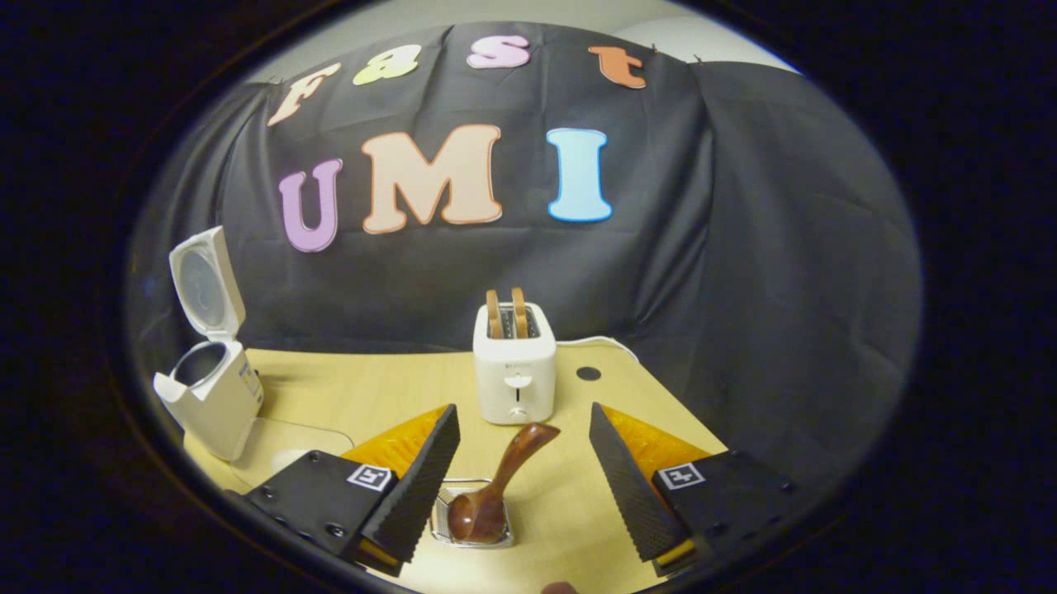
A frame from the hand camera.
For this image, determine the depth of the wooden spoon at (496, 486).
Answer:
18.8 cm
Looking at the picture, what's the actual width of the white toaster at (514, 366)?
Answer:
11.4 cm
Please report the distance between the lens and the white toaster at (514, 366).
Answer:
35.4 cm
